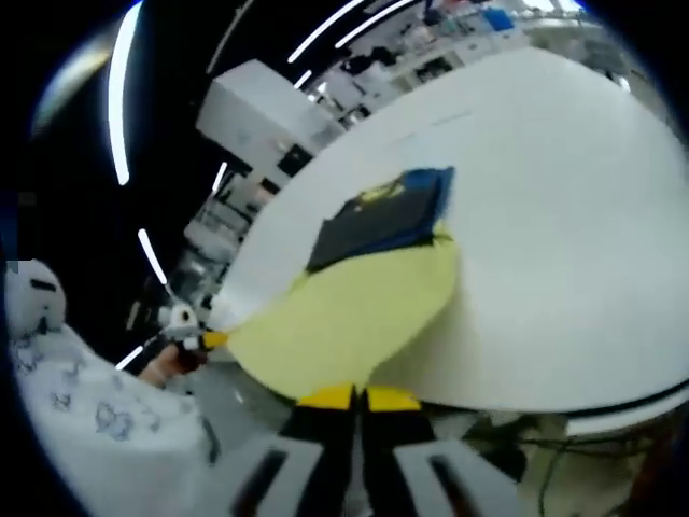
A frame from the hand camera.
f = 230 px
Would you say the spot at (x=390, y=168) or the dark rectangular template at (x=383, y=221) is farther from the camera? spot at (x=390, y=168)
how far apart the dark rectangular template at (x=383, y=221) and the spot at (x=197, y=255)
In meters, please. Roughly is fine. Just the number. 6.42
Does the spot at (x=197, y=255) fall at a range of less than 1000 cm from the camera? Yep
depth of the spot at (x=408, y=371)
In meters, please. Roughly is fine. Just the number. 0.22
